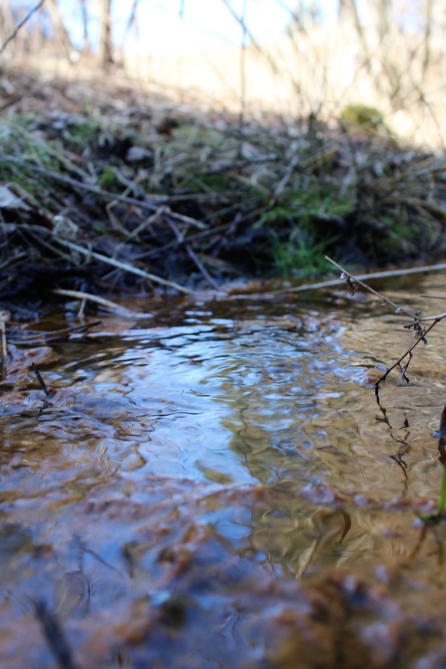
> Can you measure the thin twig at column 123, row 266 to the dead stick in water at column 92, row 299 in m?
about 0.15 m
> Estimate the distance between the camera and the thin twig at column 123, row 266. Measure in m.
about 1.40 m
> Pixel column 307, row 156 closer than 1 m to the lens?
nope
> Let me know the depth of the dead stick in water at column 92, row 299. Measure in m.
about 1.28 m
